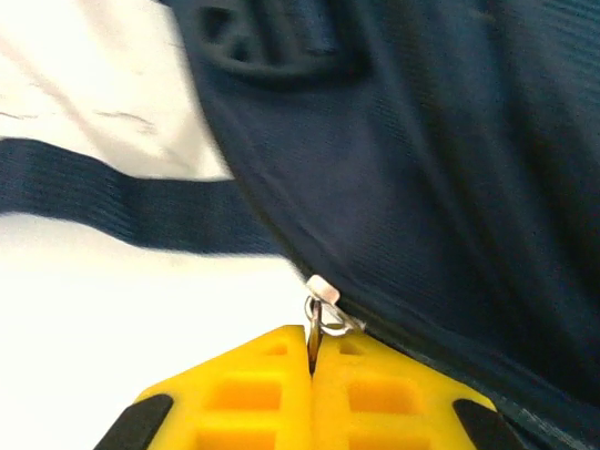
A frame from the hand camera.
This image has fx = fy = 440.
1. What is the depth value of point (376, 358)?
Looks like 7.6 cm.
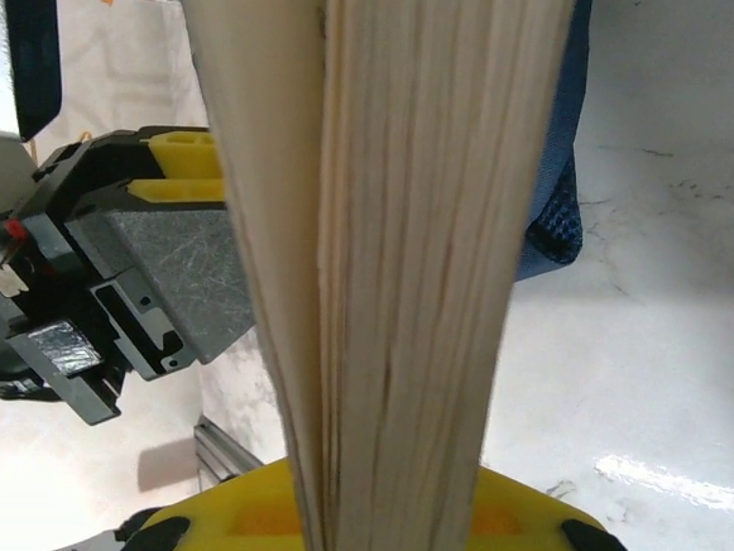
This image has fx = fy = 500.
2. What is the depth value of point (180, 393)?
Looks like 81.3 cm.
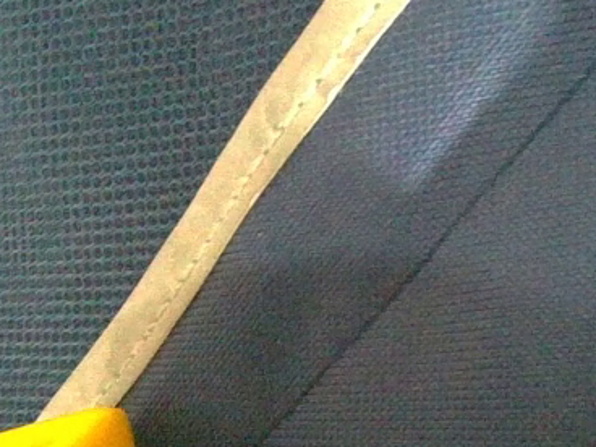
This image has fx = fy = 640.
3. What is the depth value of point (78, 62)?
Looks like 10.6 cm.
